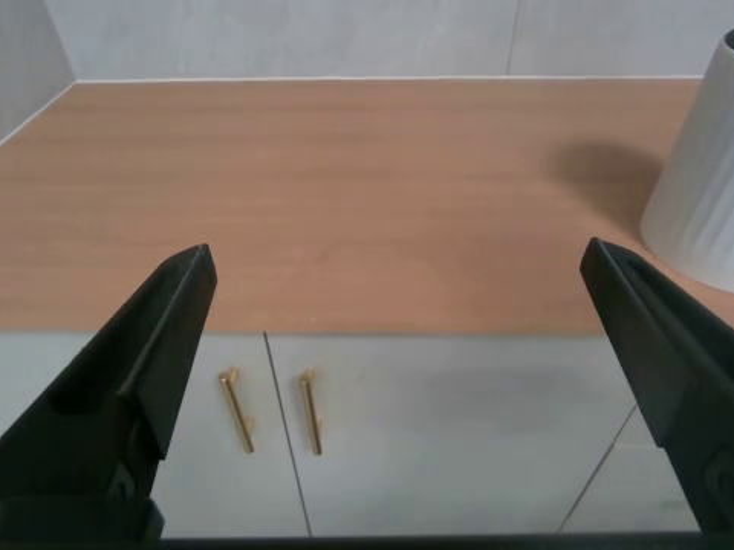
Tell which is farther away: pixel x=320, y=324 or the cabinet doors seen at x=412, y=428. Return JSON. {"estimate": "cabinet doors seen at x=412, y=428"}
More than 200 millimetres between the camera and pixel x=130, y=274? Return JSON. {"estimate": true}
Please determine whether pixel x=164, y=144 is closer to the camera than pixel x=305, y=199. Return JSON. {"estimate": false}
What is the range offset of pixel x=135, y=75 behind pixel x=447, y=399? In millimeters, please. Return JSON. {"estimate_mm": 352}
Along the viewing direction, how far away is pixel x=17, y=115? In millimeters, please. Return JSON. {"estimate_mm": 749}
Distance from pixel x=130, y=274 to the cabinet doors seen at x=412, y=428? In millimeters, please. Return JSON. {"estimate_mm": 351}
